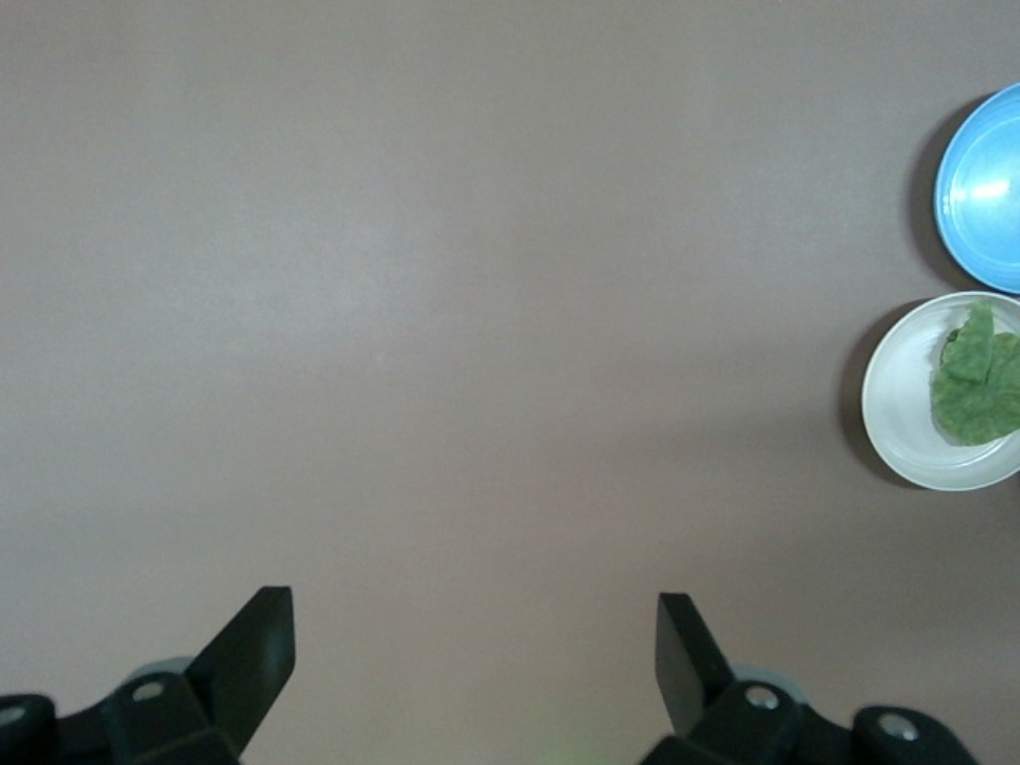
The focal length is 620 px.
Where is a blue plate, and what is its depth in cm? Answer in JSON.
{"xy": [979, 171], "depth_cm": 59.0}
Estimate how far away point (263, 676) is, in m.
0.134
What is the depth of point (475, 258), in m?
0.617
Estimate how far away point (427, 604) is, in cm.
66.8
